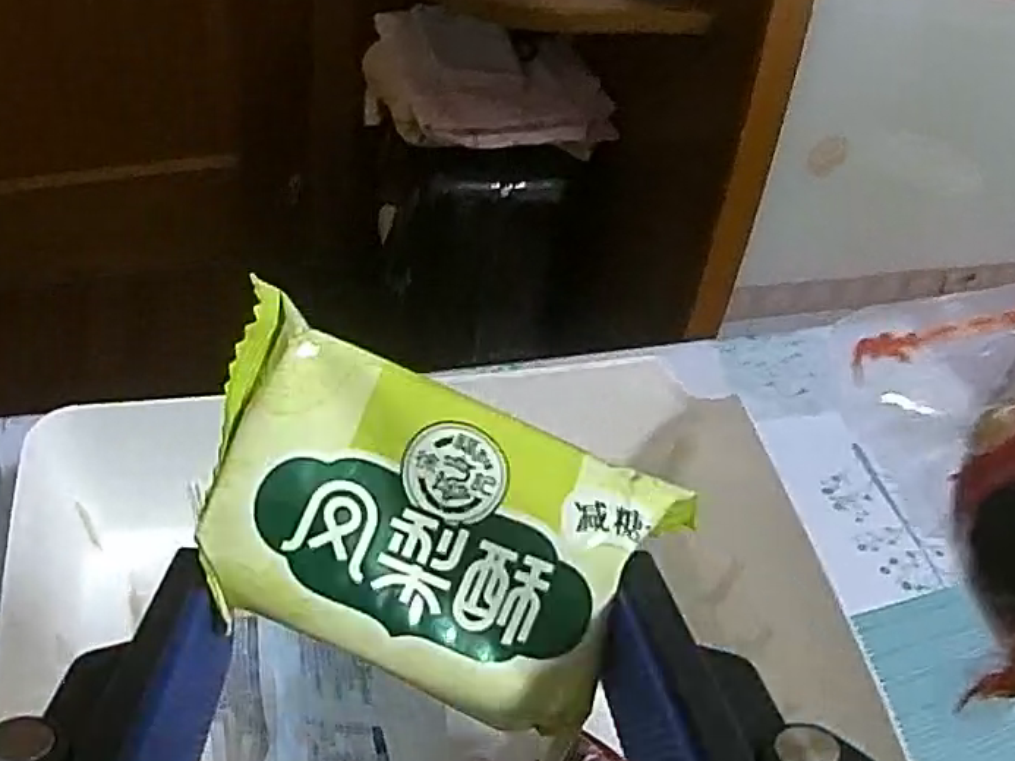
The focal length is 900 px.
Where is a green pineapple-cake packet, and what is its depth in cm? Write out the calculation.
Location: (419, 523)
Endpoints: (348, 653), (474, 400)
Size in pixels = √((474 - 348)² + (653 - 400)²) = 283 px
True size ≈ 3.6 cm
Depth = focal length × true size / size in pixels = 900 × 3.6 / 283 = 11.4 cm
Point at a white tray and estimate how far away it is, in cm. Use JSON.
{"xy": [57, 510], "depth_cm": 36.6}
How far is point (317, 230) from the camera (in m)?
1.606
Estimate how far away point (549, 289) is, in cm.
127.9
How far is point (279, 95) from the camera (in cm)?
145.3
